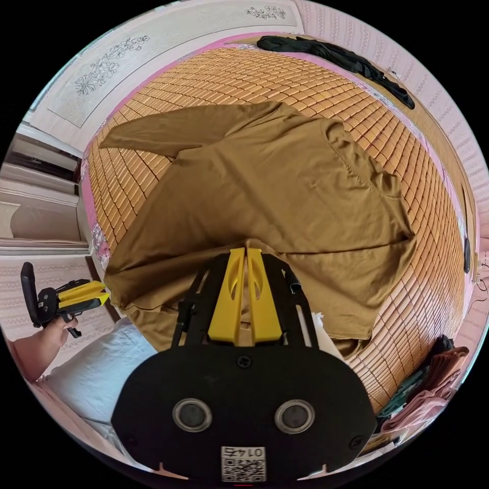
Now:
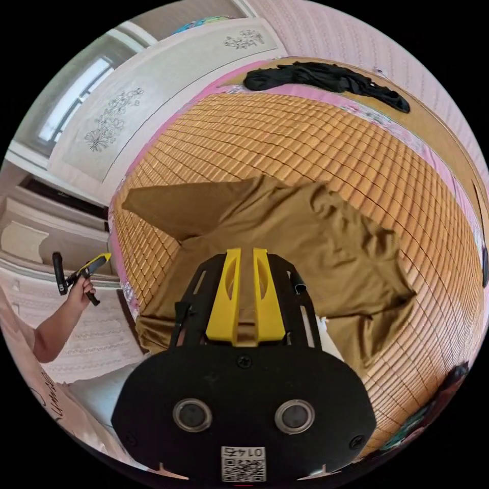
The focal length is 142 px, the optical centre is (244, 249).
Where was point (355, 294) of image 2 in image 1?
[369, 222]
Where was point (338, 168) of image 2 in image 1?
[348, 118]
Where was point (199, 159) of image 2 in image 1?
[204, 90]
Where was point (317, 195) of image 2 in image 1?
[332, 128]
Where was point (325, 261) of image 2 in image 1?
[342, 183]
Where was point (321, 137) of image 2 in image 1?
[333, 94]
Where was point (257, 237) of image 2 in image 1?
[272, 150]
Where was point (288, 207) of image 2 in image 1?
[305, 130]
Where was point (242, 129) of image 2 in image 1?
[254, 72]
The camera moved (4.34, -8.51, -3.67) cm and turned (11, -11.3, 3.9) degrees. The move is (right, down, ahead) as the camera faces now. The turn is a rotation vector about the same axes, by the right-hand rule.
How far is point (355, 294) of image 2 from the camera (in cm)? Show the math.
In image 1: (369, 222)
Lens distortion: too large to triangulate
Estimated depth ≈ 15.5 cm
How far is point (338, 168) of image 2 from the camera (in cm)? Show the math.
In image 1: (348, 118)
Lens distortion: too large to triangulate
Estimated depth ≈ 19.0 cm
